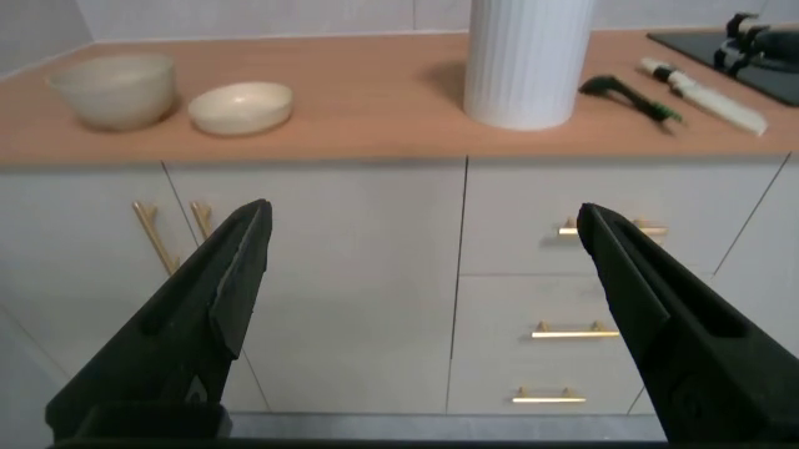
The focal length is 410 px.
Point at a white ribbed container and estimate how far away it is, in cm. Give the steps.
Position in the image: (528, 33)
Edges: (469, 58), (582, 67)
Size in the image = sqrt((582 - 469)**2 + (67 - 58)**2) = 113 px
True size ~ 12.7 cm
Depth = focal length * true size / size in the image = 410 * 12.7 / 113 = 46.1 cm
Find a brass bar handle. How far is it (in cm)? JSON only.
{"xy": [522, 398], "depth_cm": 79.9}
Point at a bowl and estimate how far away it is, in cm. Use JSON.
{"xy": [115, 89], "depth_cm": 45.7}
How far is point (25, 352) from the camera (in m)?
0.771
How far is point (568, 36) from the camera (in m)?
0.430
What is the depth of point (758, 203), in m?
0.529
